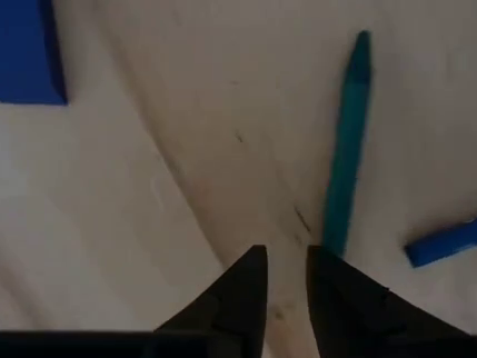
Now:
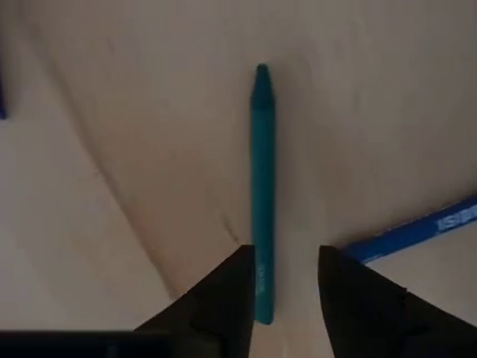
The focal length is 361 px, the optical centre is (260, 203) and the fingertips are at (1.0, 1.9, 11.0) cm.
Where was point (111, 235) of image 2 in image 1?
[174, 226]
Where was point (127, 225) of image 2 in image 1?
[190, 215]
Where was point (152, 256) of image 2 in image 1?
[216, 248]
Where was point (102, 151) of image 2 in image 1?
[166, 135]
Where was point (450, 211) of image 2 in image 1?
out of view
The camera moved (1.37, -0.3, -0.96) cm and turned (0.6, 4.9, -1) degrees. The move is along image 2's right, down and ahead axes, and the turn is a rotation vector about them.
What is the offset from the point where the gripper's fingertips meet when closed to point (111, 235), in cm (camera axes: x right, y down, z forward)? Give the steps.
In image 1: (174, 226)
Lens distortion: small
Corrected for the turn = (174, 226) rotated by (-0.6, -4.9, 1) degrees = (140, 229)
Shift in x = 140 − 111 = 29 px
Pixels from centre = 140 − 260 = -120 px
Depth = (focal length × move right − pixels from centre × move ahead) / shift = (361 × 1.37 − (-120) × (-0.96)) / 29 = (494.57 − 115.2) / 29 = 379.37 / 29 = 13.1 cm
Right of the camera = (x − centre x) × depth / focal length = (111 − 260) × 13.1 / 361 = -5.4 cm
Down from the camera = (y − centre y) × depth / focal length = (235 − 203) × 13.1 / 361 = 1.2 cm
Offset = (right, down, depth) − fingertips = (-5.4, 1.2, 13.1) − (1.0, 1.9, 11.0) = (-6.4, -0.7, 2.1) cm
Between the fingers? no
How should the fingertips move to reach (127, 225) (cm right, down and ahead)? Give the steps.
In image 1: (190, 215)
Lens distortion: small
Corrected for the turn = (190, 215) rotated by (-0.6, -4.9, 1) degrees = (157, 218)
Shift in x = 157 − 127 = 30 px
Pixels from centre = 157 − 260 = -103 px
Depth = (focal length × move right − pixels from centre × move ahead) / shift = (361 × 1.37 − (-103) × (-0.96)) / 30 = (494.57 − 98.88) / 30 = 395.69 / 30 = 13.2 cm
Right of the camera = (x − centre x) × depth / focal length = (127 − 260) × 13.2 / 361 = -4.9 cm
Down from the camera = (y − centre y) × depth / focal length = (225 − 203) × 13.2 / 361 = 0.8 cm
Offset = (right, down, depth) − fingertips = (-4.9, 0.8, 13.2) − (1.0, 1.9, 11.0) = (-5.9, -1.1, 2.2) cm
Between the fingers? no
